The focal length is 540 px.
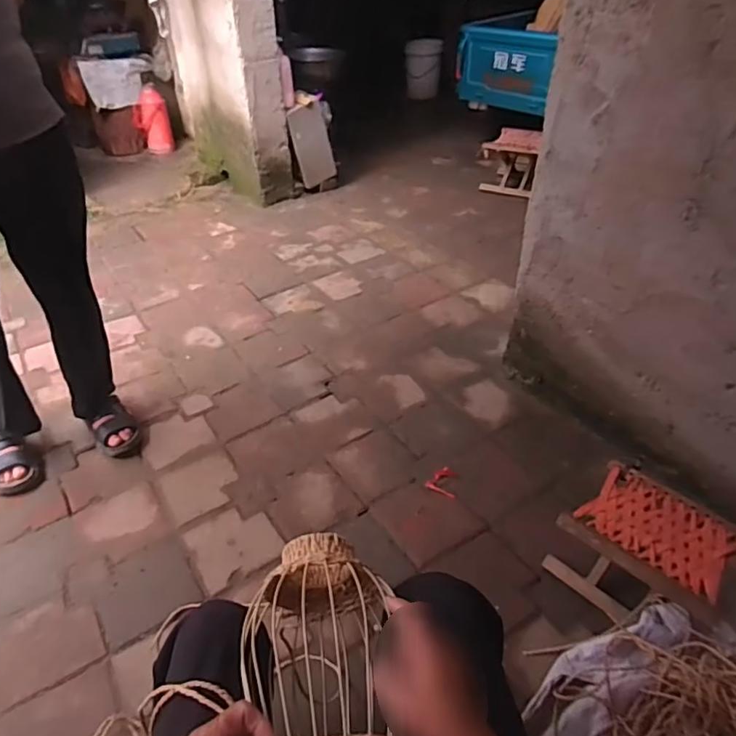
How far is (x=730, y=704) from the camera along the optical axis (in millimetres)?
830

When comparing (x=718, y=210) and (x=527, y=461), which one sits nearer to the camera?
(x=718, y=210)

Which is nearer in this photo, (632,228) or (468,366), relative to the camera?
(632,228)

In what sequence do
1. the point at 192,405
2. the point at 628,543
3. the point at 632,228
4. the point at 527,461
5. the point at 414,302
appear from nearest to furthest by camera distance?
the point at 628,543, the point at 632,228, the point at 527,461, the point at 192,405, the point at 414,302

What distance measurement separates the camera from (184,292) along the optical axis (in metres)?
2.197

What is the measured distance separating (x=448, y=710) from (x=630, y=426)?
1.174 m

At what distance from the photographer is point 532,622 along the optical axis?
1.066 metres

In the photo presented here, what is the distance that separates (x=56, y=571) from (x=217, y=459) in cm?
45.2

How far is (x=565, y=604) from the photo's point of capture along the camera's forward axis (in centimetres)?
112.1

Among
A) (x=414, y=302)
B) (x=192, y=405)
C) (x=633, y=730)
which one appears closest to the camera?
(x=633, y=730)

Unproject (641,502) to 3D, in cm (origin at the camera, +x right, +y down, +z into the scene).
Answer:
(54.7, 27.3, 109.7)

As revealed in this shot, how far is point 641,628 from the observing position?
39.38 inches

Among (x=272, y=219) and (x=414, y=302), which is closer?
(x=414, y=302)

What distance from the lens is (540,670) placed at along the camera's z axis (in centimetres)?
98.5

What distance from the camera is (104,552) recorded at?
1.219 meters

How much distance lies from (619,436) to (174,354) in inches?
55.67

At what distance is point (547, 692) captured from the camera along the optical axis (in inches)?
35.59

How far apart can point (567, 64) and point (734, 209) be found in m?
0.446

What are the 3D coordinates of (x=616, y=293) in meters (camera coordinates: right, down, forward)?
(0.581, -0.173, 1.299)

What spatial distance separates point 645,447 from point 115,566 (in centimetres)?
133.9

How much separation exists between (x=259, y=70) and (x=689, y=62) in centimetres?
205.7

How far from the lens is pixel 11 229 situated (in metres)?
1.133

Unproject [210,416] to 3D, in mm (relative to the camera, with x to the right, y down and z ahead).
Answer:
(-478, 149, 1599)
